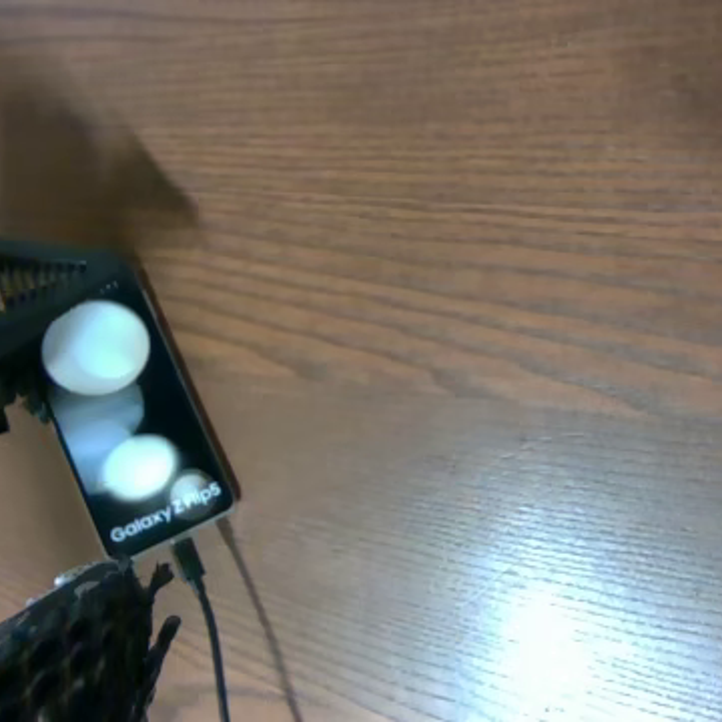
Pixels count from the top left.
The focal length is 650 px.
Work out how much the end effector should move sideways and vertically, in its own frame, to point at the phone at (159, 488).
156 millimetres to the left; 135 millimetres down
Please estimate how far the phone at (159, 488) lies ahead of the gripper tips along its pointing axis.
approximately 212 millimetres
